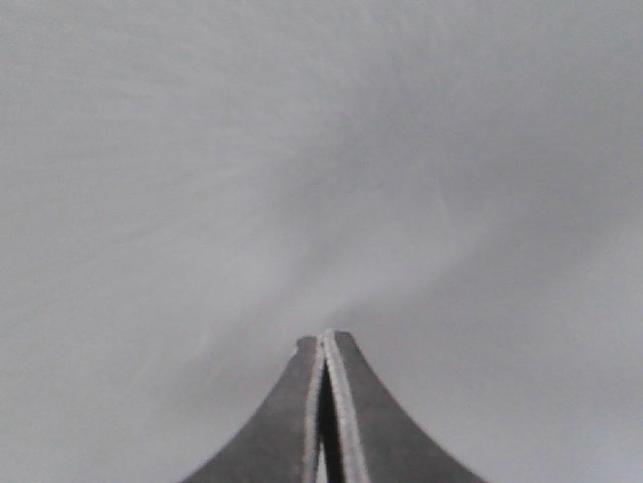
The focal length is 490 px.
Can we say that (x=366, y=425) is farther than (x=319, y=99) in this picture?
No

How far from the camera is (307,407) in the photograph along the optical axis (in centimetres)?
8.1

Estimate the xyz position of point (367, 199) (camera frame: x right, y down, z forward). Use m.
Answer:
(0.014, -0.011, 0.166)

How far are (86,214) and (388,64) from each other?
10.7 centimetres

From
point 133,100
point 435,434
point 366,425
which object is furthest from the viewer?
point 435,434

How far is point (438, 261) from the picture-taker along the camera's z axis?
0.588 ft

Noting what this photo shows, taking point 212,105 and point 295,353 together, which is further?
point 212,105

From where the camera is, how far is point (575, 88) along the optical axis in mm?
167

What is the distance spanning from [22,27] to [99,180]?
0.046 metres

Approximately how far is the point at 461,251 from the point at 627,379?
9.0 cm

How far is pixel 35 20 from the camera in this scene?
134mm

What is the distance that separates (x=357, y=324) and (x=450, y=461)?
11.9 centimetres

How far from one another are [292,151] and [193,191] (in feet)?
0.114

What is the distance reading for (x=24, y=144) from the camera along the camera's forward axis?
0.146m

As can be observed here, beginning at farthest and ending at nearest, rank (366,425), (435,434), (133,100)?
(435,434)
(133,100)
(366,425)

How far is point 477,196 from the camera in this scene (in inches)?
6.83

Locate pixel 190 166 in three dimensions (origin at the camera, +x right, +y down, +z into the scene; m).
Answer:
(-0.043, -0.020, 0.156)

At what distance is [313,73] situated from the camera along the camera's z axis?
0.495 feet

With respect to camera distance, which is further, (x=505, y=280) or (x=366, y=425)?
(x=505, y=280)

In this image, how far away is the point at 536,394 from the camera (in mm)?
204

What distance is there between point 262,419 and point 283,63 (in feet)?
0.351

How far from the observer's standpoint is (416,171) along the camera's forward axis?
16.6cm

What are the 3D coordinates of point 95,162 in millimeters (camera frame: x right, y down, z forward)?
(-70, -21, 152)
